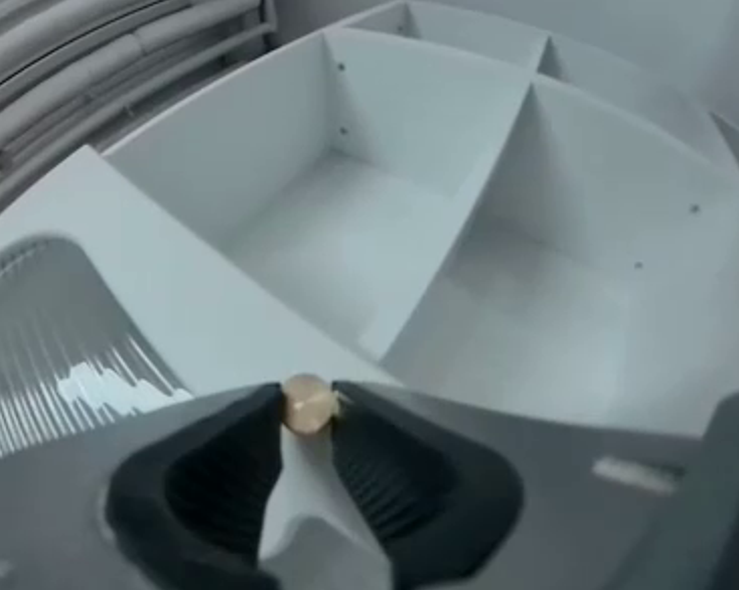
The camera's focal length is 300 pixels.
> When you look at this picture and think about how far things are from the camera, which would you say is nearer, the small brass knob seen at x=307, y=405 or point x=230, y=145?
The small brass knob seen at x=307, y=405.
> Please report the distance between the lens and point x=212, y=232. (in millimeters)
Approx. 382 millimetres.
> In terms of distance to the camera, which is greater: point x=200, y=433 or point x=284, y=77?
Point x=284, y=77.
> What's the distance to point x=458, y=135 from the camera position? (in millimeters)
Approx. 436 millimetres.
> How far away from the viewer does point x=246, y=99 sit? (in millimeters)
Approx. 321 millimetres.
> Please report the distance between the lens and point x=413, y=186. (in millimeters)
Approx. 500 millimetres.
